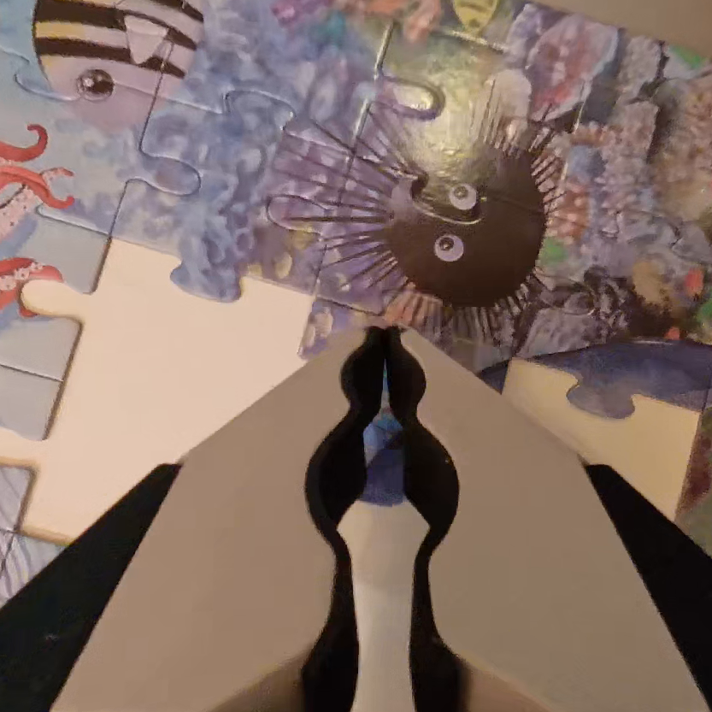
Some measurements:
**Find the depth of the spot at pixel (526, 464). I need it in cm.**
approximately 9.5 cm

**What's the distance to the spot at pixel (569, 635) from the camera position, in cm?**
approximately 6.9 cm

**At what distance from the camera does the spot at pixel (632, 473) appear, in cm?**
approximately 15.2 cm

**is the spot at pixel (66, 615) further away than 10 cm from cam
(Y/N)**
N

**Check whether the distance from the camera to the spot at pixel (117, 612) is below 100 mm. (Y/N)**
Y

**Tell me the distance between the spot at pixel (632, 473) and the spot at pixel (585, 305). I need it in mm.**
approximately 40 mm

